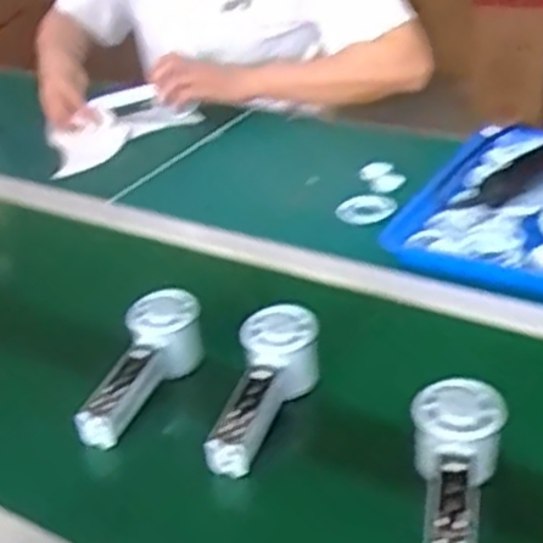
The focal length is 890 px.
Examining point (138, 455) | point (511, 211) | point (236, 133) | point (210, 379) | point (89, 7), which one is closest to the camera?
point (138, 455)

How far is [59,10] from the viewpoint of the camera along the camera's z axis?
1.421m

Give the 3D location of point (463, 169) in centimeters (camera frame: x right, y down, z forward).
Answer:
(22.0, -11.7, 105.6)

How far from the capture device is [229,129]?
1262 millimetres

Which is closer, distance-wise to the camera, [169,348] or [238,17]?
[169,348]

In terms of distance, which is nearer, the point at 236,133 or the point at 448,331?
the point at 448,331

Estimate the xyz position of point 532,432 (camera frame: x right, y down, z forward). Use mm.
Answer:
(247, 154, 875)

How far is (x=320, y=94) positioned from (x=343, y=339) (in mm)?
594

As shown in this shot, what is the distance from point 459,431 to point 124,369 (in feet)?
0.885

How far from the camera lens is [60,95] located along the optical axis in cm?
129.9

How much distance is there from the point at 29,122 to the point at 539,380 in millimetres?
843

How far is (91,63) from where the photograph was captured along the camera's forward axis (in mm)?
1484

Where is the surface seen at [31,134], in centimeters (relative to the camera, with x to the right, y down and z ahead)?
(-36.6, -20.9, 133.4)

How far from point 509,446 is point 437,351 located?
12.1cm

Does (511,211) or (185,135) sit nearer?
(511,211)

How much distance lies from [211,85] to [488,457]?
81.6 centimetres

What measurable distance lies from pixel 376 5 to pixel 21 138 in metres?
0.559

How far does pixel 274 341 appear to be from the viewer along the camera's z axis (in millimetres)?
737

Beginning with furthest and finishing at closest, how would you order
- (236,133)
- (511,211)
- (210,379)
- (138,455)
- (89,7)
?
(89,7)
(236,133)
(511,211)
(210,379)
(138,455)

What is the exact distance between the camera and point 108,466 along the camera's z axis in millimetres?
714

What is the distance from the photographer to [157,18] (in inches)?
55.77

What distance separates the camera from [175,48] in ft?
4.505

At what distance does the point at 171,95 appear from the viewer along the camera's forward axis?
1.290 meters
